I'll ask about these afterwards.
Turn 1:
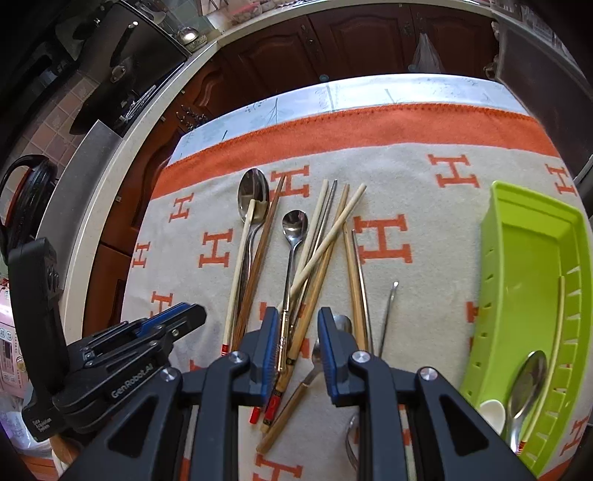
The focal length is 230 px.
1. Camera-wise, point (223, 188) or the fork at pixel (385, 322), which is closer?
The fork at pixel (385, 322).
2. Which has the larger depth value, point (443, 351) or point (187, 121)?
Point (187, 121).
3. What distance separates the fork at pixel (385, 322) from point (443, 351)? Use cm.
About 5.4 centimetres.
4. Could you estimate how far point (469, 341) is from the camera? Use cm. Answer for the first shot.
About 12.6 centimetres.
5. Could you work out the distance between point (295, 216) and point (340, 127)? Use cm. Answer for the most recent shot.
About 13.4 centimetres.
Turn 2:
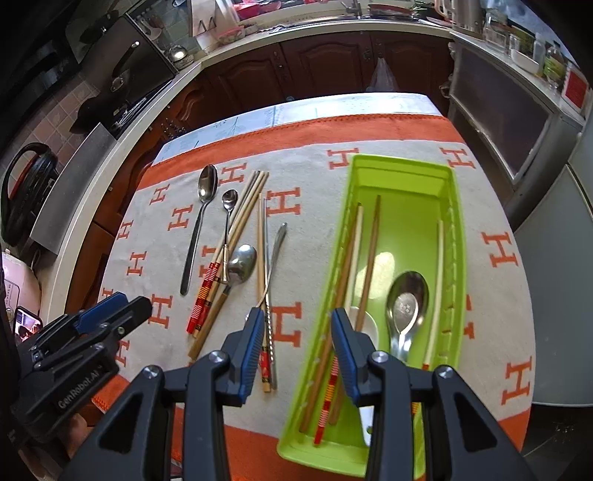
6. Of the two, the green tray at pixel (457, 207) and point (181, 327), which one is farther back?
Point (181, 327).
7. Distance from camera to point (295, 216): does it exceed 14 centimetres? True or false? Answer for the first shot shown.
True.
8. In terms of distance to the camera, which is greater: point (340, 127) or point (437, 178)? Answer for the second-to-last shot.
Point (340, 127).
